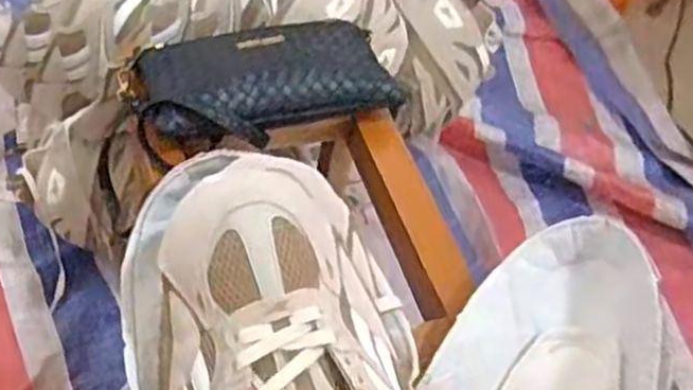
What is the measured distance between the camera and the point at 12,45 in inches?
31.79

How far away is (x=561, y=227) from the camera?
1.871 ft

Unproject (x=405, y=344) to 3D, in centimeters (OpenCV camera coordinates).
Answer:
(3.5, 9.6, 51.1)

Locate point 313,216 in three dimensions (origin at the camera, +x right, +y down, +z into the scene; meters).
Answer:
(-0.022, 0.013, 0.468)

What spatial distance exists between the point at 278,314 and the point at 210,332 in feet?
0.136

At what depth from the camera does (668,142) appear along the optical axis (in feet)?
3.962

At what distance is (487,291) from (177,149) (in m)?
0.265

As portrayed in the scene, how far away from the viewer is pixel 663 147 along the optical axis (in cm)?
120.1

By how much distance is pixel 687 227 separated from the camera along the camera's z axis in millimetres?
1099

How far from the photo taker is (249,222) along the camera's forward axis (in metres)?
0.431

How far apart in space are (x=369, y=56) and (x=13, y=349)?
1.612 feet

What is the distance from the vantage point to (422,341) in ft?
1.890

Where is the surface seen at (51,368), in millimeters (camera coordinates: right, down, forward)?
(-317, 186, 810)

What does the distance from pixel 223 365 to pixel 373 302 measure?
112mm

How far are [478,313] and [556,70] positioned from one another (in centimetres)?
83.1

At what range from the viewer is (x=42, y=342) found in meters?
0.829

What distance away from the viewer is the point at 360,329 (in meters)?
0.466
